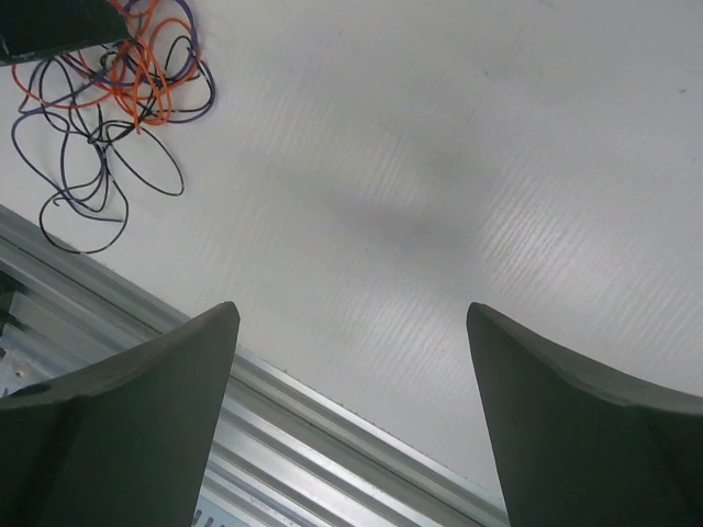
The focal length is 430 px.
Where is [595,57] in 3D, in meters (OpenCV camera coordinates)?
(0.134, -0.117, 0.235)

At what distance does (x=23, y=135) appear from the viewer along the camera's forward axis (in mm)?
300

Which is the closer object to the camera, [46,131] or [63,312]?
[46,131]

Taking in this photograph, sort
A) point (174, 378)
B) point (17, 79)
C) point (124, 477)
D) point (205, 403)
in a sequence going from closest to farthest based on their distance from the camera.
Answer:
point (124, 477)
point (174, 378)
point (205, 403)
point (17, 79)

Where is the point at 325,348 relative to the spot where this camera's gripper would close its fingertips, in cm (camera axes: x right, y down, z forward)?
(-1.8, 3.7, 14.3)

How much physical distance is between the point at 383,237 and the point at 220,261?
0.373ft

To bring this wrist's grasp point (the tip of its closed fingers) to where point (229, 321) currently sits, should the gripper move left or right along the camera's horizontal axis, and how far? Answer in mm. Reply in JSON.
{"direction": "left", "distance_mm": 40}

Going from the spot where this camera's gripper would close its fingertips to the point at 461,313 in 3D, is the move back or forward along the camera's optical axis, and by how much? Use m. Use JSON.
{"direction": "forward", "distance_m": 0.125}

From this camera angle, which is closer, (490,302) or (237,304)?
(490,302)

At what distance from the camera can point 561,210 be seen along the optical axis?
0.253 metres

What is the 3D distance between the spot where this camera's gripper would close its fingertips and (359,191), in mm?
139

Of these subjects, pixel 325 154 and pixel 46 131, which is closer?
pixel 325 154

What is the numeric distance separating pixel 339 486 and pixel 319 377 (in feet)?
0.281

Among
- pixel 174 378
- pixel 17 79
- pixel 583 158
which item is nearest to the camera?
pixel 174 378

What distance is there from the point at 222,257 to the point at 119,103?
0.122 meters

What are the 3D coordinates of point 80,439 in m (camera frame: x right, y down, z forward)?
(-0.043, 0.027, 0.067)

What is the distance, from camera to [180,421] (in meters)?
0.104

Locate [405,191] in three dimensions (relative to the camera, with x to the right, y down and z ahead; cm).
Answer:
(3.3, -4.8, 26.7)

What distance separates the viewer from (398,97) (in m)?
0.258

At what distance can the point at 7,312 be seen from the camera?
330 mm

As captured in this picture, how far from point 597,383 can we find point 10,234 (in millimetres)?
389

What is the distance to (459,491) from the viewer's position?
0.973ft

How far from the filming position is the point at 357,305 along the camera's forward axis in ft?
0.932

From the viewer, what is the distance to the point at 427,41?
0.821ft

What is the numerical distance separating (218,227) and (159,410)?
21.0 cm

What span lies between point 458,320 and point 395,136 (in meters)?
0.122

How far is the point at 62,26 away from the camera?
20.1cm
